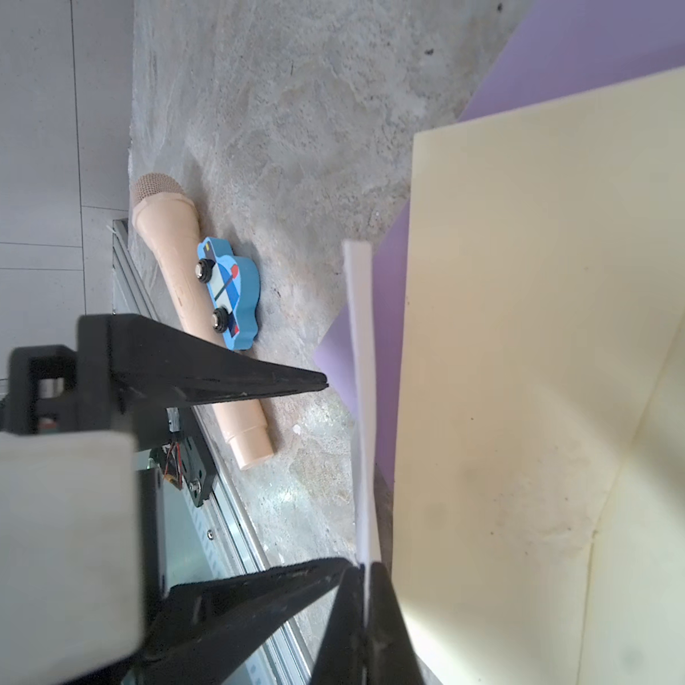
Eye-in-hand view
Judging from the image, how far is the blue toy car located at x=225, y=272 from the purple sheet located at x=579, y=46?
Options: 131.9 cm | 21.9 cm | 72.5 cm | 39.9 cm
21.9 cm
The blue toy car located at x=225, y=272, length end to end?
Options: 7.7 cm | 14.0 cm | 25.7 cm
7.7 cm
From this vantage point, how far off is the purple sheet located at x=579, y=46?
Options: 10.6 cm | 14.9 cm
10.6 cm
